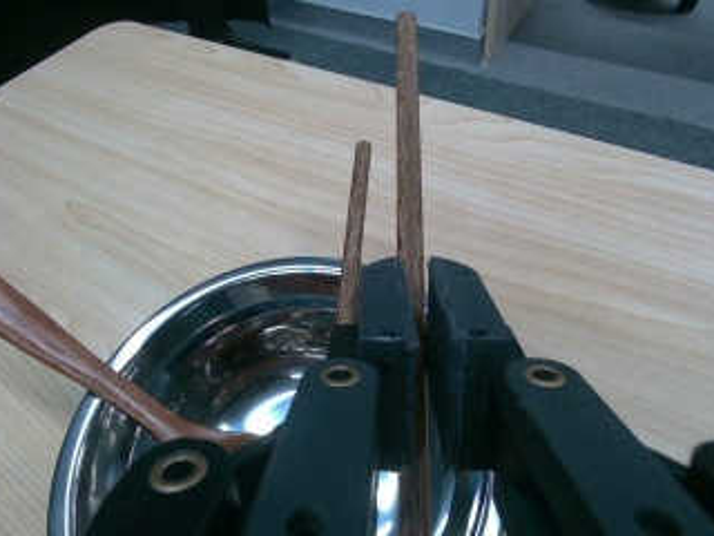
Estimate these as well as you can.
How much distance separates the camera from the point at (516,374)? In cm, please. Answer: Roughly 7.0 cm.
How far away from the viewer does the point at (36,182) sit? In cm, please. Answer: 31.0 cm or so.
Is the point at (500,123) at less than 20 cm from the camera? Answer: No
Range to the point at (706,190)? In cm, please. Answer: I'd say 25.3 cm.
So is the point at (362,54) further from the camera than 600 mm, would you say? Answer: Yes
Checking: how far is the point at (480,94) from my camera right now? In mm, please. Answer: It's 1285 mm away.
